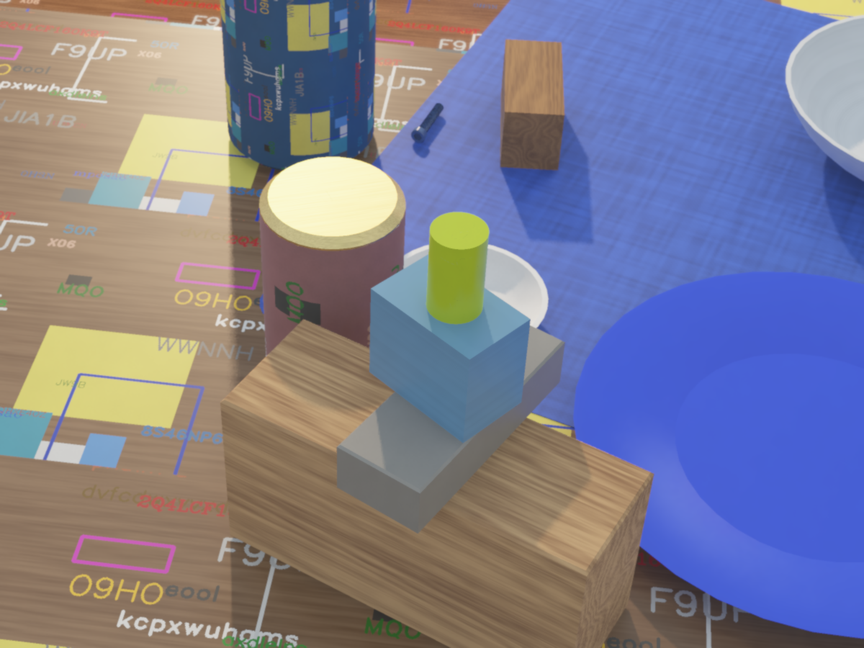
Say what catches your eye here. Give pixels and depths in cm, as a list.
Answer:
- block (447, 356): 57.2 cm

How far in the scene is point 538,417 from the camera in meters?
0.763

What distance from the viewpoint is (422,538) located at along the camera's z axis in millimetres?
622

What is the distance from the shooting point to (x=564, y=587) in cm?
59.2

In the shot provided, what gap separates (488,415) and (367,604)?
12.6 cm

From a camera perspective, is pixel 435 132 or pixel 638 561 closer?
pixel 638 561

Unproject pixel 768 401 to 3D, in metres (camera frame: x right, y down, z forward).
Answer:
(0.169, 0.039, 0.772)

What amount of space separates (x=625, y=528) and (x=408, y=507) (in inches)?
3.58

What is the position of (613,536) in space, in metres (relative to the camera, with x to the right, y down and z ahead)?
(0.070, 0.083, 0.596)

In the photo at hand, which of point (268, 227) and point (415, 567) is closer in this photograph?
point (415, 567)

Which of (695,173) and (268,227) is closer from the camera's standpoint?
(268,227)

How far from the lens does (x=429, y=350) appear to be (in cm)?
58.0

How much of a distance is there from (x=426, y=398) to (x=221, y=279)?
265 mm

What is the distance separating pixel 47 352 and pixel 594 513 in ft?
1.058

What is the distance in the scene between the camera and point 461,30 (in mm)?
2407

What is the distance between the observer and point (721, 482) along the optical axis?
730 mm

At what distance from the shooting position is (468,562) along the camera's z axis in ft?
2.019

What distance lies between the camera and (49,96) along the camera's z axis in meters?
0.952
